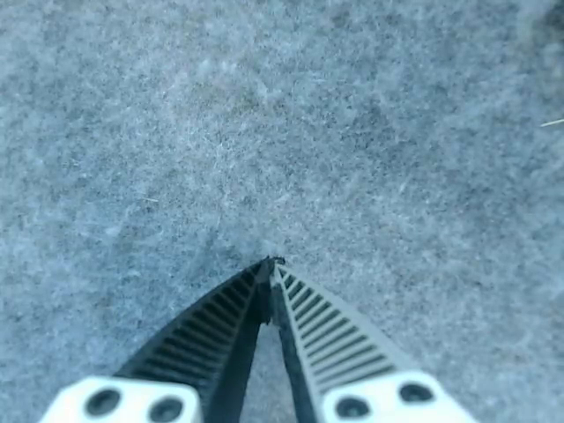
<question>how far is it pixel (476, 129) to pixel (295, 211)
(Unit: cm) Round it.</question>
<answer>roughly 6 centimetres</answer>
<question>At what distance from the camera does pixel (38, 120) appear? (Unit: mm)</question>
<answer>roughly 155 millimetres</answer>
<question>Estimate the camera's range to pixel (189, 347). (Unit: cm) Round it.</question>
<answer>roughly 9 centimetres</answer>
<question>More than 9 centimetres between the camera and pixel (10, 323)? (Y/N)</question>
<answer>Y</answer>
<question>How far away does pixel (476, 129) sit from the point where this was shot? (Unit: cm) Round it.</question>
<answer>roughly 13 centimetres</answer>
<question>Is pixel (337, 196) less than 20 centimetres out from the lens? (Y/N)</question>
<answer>Y</answer>
